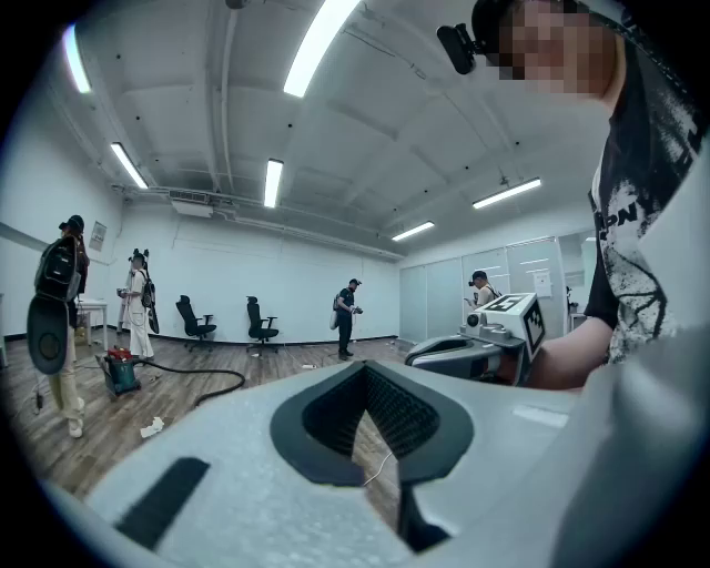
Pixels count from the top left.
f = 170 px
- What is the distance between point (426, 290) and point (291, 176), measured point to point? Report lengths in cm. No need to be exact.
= 451
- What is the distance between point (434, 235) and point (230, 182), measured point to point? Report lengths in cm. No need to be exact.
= 529
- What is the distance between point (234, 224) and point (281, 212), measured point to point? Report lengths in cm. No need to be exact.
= 118
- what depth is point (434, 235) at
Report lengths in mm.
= 4685
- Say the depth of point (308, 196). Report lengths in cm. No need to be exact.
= 383
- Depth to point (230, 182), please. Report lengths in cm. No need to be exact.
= 260
